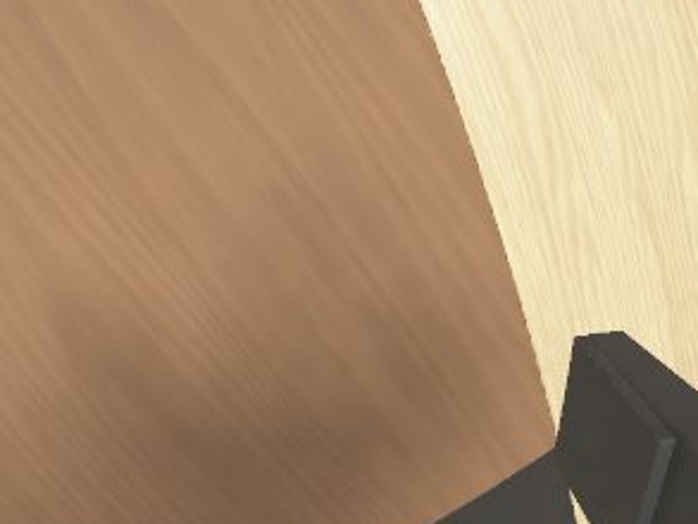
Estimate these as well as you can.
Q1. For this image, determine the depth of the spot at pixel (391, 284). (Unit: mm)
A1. 254 mm.

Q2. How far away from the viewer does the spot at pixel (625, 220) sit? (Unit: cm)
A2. 25.5 cm.

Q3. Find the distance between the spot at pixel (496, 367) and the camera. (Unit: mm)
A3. 269 mm.

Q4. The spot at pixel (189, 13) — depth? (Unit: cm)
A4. 21.7 cm.

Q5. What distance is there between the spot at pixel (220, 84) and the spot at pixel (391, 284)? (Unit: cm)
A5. 9.2 cm.

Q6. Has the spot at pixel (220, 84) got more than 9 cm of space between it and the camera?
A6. Yes.

